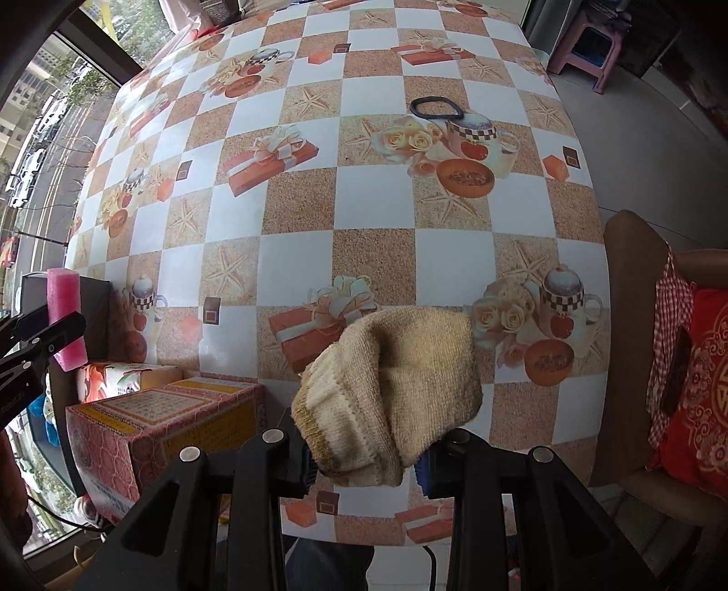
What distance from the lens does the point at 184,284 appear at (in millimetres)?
234

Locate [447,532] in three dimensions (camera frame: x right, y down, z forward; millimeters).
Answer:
(75, 207, 194)

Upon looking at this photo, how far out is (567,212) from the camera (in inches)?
7.97

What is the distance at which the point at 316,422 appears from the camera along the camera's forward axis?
0.074 meters

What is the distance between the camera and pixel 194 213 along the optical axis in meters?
0.238

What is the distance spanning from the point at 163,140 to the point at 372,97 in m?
0.284

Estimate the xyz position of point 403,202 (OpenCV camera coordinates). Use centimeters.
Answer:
(3.0, -8.9, 21.8)

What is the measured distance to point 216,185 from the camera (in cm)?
23.7

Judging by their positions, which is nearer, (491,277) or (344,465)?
(344,465)

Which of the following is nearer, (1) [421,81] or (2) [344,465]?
(2) [344,465]

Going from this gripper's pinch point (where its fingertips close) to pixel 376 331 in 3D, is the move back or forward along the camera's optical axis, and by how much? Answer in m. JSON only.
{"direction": "back", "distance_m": 0.043}

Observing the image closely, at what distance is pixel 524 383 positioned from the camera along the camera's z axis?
0.663 ft

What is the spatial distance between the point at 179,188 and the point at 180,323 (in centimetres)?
15.4

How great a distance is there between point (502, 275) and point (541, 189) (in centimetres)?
9.9

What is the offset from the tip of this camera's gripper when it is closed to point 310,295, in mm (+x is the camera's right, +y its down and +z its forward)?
(-47, -49, 93)

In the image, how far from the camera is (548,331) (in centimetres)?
20.2

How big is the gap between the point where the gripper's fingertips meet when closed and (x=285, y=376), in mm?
116

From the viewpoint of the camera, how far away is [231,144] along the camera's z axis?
238 mm

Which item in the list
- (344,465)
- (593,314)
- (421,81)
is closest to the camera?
(344,465)

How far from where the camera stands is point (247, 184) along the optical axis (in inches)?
9.17

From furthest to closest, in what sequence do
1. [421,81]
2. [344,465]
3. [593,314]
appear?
[421,81] → [593,314] → [344,465]

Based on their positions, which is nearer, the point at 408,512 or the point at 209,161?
the point at 408,512

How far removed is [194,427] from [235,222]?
0.602ft

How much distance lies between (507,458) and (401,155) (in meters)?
0.238

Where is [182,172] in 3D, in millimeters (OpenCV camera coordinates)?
(-212, -159, 243)

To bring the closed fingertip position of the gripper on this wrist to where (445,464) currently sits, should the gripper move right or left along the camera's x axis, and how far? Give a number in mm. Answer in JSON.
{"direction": "right", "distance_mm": 21}

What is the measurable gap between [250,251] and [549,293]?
261mm
